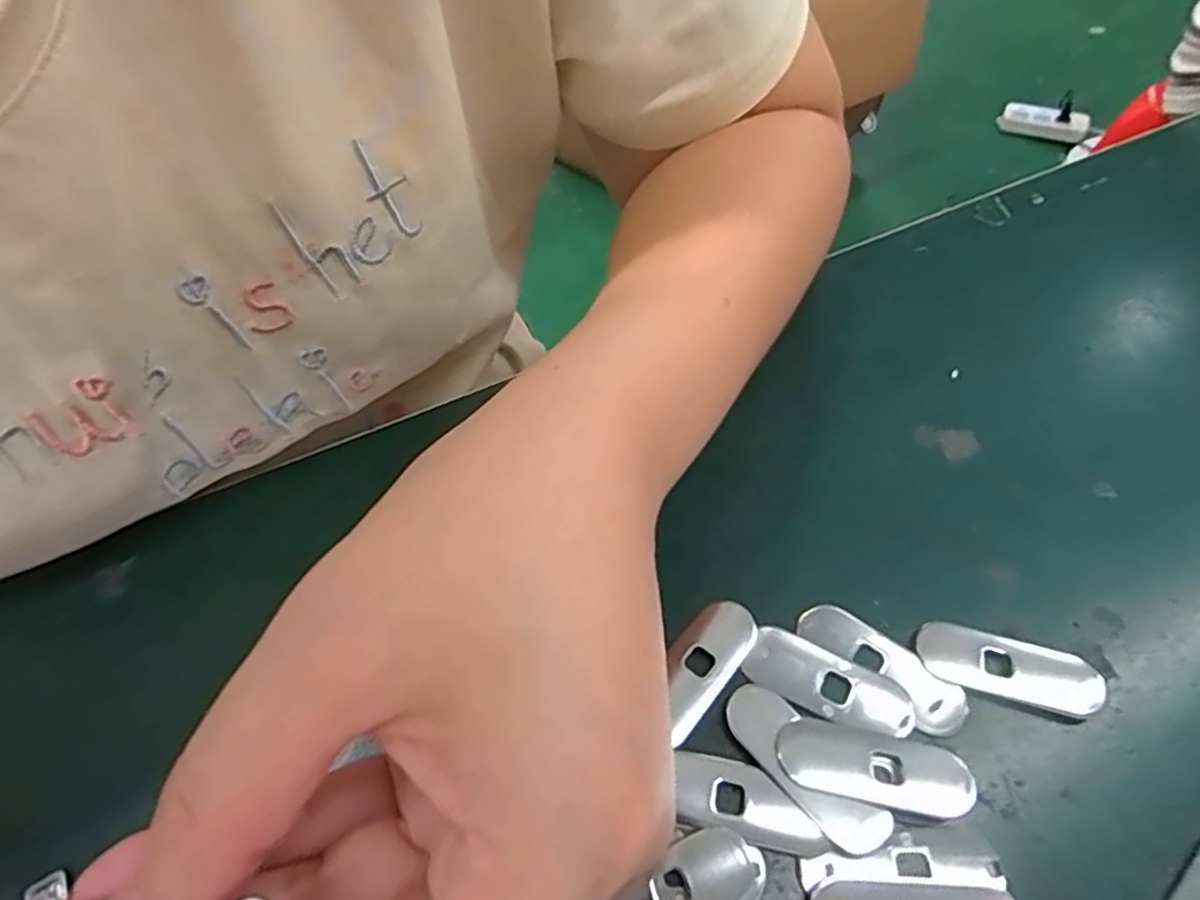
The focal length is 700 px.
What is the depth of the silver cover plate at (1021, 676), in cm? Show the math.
Edge pixels: (913, 643), (1106, 697)
True size ≈ 5.9 cm
Apparent size = √((1106 − 913)² + (697 − 643)²) = 200 px
Distance = focal length × true size / apparent size = 700 × 5.9 / 200 = 20.6 cm
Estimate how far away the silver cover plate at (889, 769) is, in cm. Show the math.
Edge pixels: (776, 747), (977, 791)
True size ≈ 5.6 cm
Apparent size = √((977 − 776)² + (791 − 747)²) = 206 px
Distance = focal length × true size / apparent size = 700 × 5.6 / 206 = 19.0 cm
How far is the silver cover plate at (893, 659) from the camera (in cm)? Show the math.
Edge pixels: (804, 611), (962, 725)
True size ≈ 5.8 cm
Apparent size = √((962 − 804)² + (725 − 611)²) = 195 px
Distance = focal length × true size / apparent size = 700 × 5.8 / 195 = 20.8 cm
